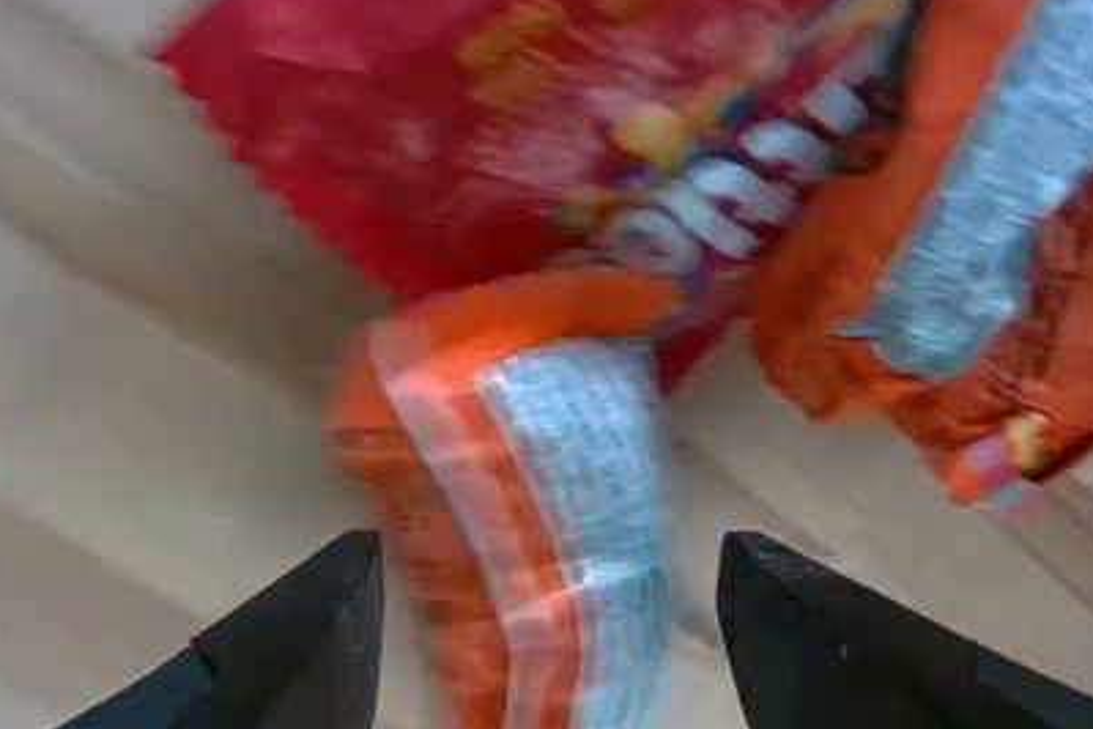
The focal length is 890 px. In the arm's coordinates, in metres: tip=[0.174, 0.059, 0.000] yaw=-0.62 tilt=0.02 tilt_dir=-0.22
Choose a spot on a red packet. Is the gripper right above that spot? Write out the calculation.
Red packet: at (510, 108)
Spot straight below the gripper: (576, 581)
Error right in the image: about -0.009 m
Error up in the image: about 0.055 m
Image right, in the arm's axes = (cos(yaw), sin(yaw)) = (cos(-0.62), sin(-0.62)) = (0.814, -0.581)
Image up, in the arm's axes = (-sin(yaw), cos(yaw)) = (0.581, 0.814)
Move = error right * image right + error up * image up = -0.009 * (0.814, -0.581) + 0.055 * (0.581, 0.814) = (0.025, 0.050) m
New position = tip + move = (0.174, 0.059) + (0.025, 0.050) = (0.199, 0.109) m
Distance to move = sqrt(0.025^2 + 0.050^2) = 0.056 m
Lined up (within 0.02 m)? 0.056 >= 0.02, so no
